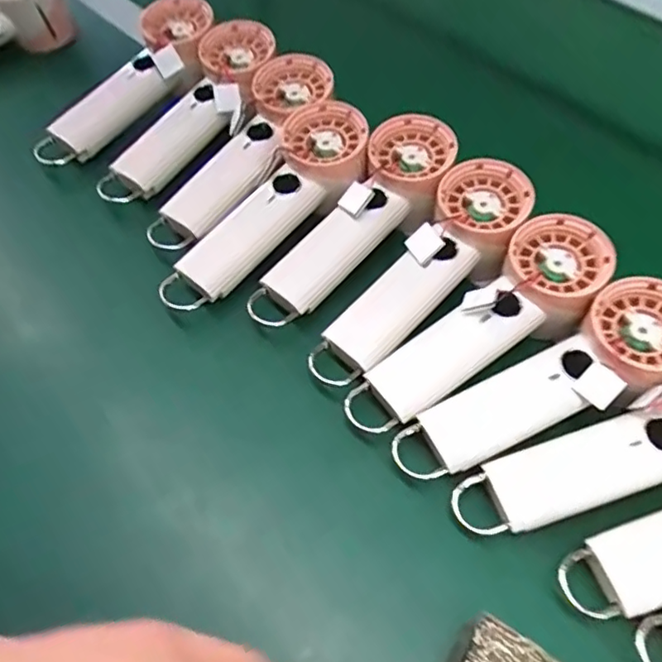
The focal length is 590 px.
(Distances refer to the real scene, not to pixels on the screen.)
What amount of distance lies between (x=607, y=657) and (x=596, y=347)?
16.7cm

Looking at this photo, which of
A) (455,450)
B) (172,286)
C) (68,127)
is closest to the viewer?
(455,450)

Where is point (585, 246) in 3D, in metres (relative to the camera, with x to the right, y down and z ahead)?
(0.166, -0.055, 0.386)

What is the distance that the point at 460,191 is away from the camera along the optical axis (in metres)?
0.417

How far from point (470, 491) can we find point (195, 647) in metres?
0.193

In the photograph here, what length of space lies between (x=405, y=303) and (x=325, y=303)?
55 mm

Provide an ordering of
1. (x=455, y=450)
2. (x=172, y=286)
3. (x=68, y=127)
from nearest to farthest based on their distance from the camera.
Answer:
(x=455, y=450) < (x=172, y=286) < (x=68, y=127)

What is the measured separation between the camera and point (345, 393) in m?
0.368

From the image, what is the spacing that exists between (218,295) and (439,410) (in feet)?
0.547

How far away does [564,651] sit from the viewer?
30.9 cm

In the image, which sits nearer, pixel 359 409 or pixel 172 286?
pixel 359 409

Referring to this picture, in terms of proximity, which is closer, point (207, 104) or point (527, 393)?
point (527, 393)

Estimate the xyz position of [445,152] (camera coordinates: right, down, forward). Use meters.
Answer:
(0.084, -0.131, 0.436)

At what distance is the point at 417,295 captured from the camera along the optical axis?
393mm

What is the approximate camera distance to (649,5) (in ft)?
2.182

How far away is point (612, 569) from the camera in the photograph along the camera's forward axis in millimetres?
310

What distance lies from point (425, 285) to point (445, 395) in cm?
7.8

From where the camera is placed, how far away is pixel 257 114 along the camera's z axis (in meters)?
0.472

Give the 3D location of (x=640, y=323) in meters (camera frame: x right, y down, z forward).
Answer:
(0.187, -0.004, 0.358)

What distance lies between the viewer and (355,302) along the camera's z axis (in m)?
0.394

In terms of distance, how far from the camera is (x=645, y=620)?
0.300 m

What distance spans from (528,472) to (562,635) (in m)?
0.084

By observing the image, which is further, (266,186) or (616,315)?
(266,186)
